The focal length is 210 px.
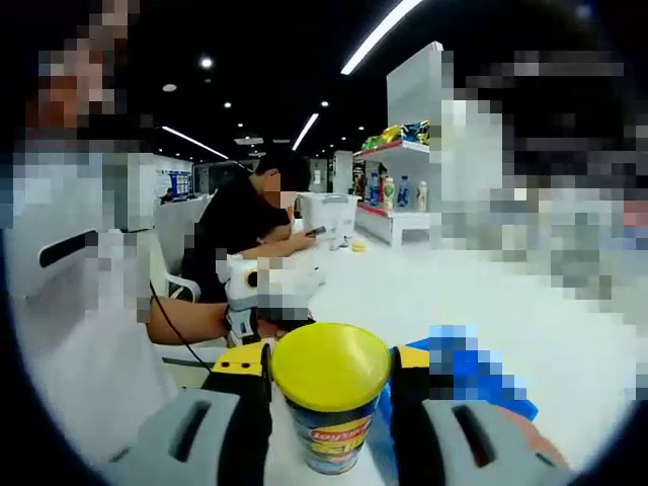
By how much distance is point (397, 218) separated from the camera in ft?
3.364

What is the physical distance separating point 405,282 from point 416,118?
116.0 cm

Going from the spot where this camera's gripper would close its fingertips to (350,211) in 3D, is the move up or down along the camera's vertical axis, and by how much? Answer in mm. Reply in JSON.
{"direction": "up", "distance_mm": 240}

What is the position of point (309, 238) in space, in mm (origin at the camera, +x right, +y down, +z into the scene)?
(-123, -34, 1005)

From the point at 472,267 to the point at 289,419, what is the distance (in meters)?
0.869

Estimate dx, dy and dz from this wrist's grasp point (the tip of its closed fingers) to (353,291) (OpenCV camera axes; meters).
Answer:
(0.043, 0.078, 0.491)

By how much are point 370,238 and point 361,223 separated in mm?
226

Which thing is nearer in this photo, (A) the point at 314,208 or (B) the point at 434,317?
(B) the point at 434,317

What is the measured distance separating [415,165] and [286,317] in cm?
125.4

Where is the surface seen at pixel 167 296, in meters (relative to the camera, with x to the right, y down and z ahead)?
(-0.876, 0.264, 0.841)

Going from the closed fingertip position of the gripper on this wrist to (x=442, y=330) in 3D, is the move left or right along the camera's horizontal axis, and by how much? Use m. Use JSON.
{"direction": "right", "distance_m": 0.234}

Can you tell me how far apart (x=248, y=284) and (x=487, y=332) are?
20.31 inches

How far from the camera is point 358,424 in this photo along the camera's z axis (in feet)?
0.302

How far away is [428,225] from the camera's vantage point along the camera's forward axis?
110.8cm

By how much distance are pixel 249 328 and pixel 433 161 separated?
1213 millimetres

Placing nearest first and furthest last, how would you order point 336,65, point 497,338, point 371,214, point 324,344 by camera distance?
point 324,344 → point 497,338 → point 371,214 → point 336,65

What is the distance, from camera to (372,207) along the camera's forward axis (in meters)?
1.207

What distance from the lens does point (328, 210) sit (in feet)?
3.555

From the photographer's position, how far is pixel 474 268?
0.764m

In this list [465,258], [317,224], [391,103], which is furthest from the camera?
[391,103]

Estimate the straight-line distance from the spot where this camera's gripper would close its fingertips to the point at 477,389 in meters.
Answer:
0.284

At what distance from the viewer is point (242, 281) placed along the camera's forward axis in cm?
27.3

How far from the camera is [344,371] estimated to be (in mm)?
87

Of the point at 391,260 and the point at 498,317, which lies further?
the point at 391,260

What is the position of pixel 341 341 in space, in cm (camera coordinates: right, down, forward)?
(0.3, 5.1, 10.7)

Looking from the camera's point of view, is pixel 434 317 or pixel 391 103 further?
pixel 391 103

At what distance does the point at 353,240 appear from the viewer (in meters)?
1.125
